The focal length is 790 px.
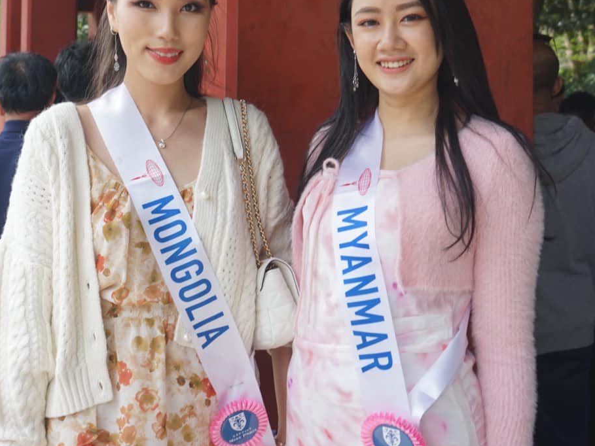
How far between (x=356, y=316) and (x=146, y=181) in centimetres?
48

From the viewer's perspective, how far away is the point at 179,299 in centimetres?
153

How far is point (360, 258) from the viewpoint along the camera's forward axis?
147 cm

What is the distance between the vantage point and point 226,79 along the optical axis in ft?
6.91

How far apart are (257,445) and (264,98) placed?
0.93 meters

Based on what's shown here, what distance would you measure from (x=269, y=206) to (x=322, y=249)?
0.20 metres

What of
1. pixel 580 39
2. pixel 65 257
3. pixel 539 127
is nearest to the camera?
pixel 65 257

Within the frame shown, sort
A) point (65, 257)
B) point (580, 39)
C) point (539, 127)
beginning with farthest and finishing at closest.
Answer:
point (580, 39) > point (539, 127) > point (65, 257)

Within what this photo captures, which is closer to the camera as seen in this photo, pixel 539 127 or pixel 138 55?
pixel 138 55

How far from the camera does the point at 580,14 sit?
998 cm

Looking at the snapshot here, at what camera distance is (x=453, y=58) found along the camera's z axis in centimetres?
151

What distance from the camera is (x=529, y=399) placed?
1.45 metres

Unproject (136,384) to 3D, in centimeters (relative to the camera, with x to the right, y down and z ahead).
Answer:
(-31, 31, 150)

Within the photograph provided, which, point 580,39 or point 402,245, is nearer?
point 402,245

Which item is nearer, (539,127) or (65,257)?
(65,257)

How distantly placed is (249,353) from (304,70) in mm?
877

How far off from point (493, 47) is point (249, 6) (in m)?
0.80

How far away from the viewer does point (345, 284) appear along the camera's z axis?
1.48 meters

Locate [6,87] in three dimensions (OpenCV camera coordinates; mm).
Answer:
(-1068, -499, 2801)

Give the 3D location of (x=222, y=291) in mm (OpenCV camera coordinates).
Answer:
(-150, 135, 1560)

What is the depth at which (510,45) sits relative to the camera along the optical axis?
243cm

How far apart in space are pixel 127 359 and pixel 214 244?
0.28 m

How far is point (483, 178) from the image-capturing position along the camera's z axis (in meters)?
1.45
